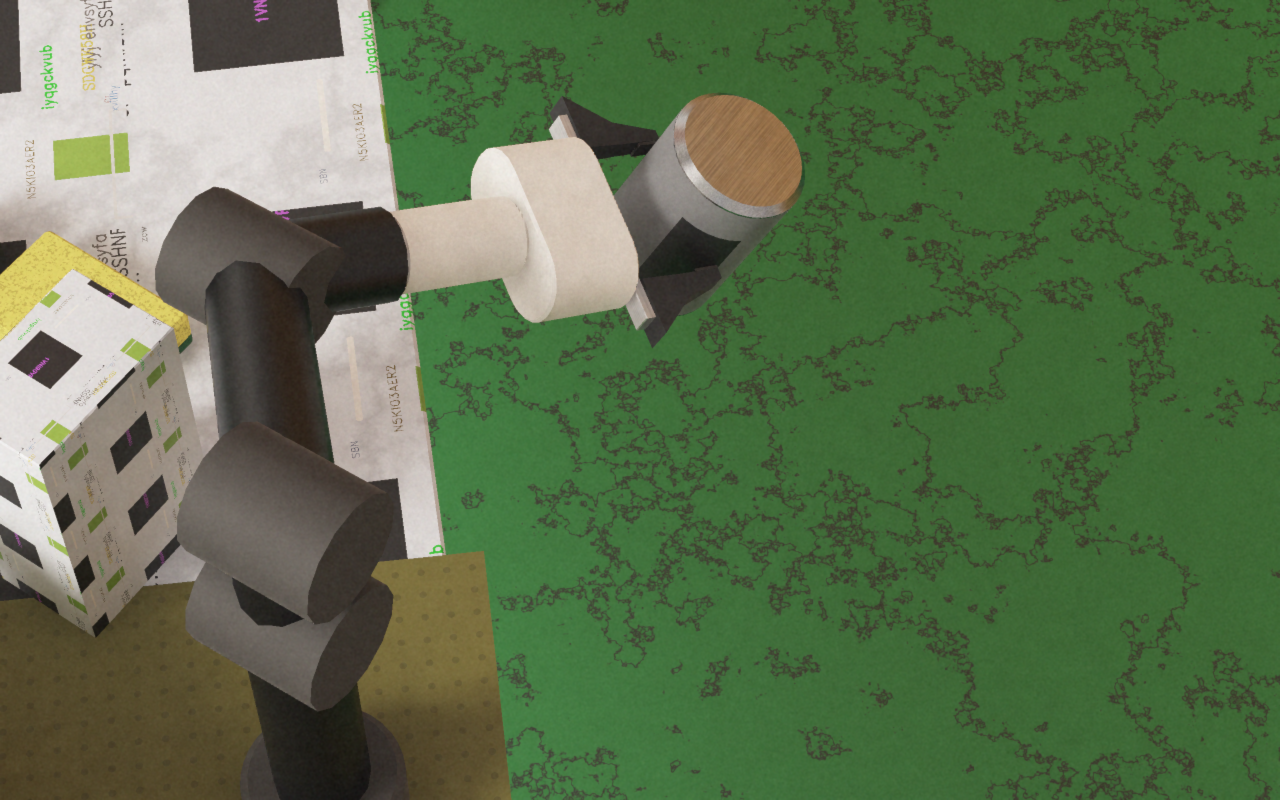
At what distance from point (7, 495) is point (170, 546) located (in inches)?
4.79

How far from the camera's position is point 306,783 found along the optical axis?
1.196 meters

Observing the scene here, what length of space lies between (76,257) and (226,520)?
43.6 cm

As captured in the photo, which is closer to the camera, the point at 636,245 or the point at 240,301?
the point at 240,301

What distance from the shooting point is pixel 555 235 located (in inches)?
49.43

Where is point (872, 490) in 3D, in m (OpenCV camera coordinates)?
(0.203, 0.079, 2.244)

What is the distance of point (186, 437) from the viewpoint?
1.298 m

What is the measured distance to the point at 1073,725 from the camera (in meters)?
2.117

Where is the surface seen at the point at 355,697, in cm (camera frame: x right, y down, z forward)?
(-12.9, 13.5, 116.9)

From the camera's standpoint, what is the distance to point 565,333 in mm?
2335

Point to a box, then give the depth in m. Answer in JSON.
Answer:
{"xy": [91, 450], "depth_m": 1.221}

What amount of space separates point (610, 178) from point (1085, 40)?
0.502 metres

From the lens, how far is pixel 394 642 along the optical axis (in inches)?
52.02

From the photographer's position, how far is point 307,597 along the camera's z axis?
1.031 meters

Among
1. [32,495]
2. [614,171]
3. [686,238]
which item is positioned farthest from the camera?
[614,171]

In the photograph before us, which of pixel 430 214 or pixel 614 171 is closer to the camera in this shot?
pixel 430 214

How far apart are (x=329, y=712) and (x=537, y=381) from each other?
1.169 m

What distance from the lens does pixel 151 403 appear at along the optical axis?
4.099 ft
